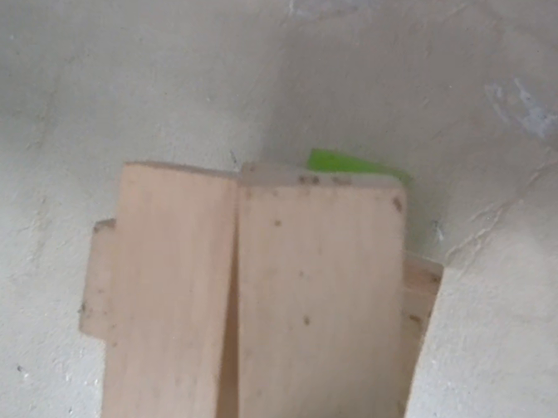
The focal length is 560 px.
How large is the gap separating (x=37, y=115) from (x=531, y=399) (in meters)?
0.213

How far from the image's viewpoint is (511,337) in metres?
0.186

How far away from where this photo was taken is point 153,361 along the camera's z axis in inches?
4.30

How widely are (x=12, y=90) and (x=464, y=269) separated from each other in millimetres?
191

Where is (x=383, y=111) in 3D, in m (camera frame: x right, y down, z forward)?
(0.037, -0.032, 0.194)

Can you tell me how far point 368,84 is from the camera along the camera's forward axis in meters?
0.195

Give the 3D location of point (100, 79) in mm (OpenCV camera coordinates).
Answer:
(-70, -48, 226)

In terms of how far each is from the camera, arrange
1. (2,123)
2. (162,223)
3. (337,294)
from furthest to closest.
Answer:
(2,123) → (162,223) → (337,294)

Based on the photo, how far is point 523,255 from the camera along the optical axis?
7.20 inches

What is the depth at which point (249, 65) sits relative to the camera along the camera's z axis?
0.207 m

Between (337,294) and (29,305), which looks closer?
(337,294)

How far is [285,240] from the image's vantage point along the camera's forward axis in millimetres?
83

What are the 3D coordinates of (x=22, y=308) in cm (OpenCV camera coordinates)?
(-10.7, 3.9, 24.4)

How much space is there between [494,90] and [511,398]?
0.097 m

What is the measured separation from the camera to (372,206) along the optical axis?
0.081 m

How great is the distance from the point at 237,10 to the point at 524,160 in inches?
4.46

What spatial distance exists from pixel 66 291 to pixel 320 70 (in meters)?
0.134

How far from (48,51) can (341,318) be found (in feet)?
0.639

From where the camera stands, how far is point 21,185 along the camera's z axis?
24.0 centimetres

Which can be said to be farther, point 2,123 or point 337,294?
point 2,123

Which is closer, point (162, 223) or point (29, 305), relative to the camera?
point (162, 223)

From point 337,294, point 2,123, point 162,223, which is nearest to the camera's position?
point 337,294

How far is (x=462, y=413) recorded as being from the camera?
192 mm
